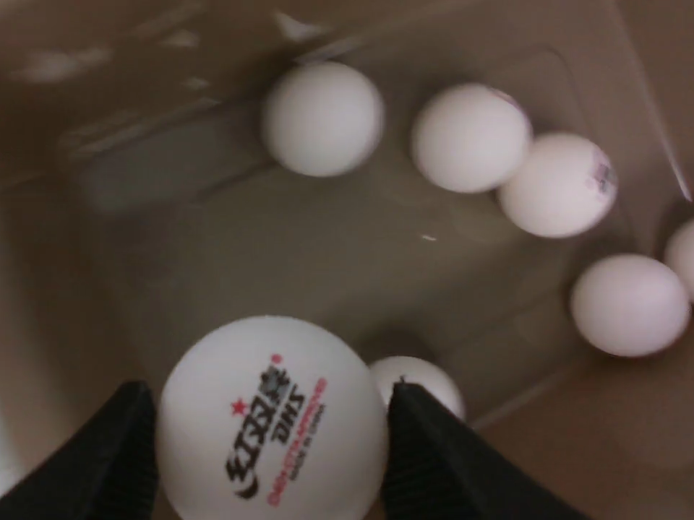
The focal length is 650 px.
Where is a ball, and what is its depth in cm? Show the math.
Location: (271, 435)
Endpoints: (157, 418), (385, 418)
Span in pixels = 385 − 157 = 228 px
True span ≈ 3.7 cm
Depth = focal length × true span / span in pixels = 650 × 3.7 / 228 = 10.5 cm
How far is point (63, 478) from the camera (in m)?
0.083
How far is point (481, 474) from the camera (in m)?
0.084
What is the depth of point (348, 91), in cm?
22.5
